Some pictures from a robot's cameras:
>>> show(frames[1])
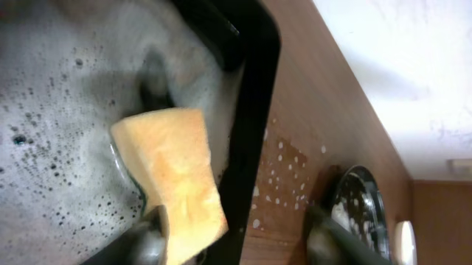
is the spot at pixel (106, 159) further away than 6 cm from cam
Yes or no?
yes
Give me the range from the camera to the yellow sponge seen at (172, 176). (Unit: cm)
14.4 cm
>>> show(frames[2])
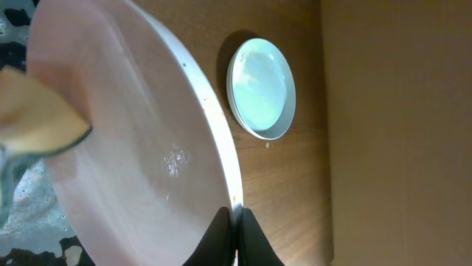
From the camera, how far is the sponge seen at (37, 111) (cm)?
14.5 cm
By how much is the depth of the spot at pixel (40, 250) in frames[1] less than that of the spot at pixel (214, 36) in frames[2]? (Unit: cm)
27.5 cm
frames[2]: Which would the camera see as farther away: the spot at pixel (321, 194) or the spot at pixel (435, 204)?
the spot at pixel (321, 194)
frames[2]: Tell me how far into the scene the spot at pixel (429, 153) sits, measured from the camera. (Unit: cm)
53.4 cm
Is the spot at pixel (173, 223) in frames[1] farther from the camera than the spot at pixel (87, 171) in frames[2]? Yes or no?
no
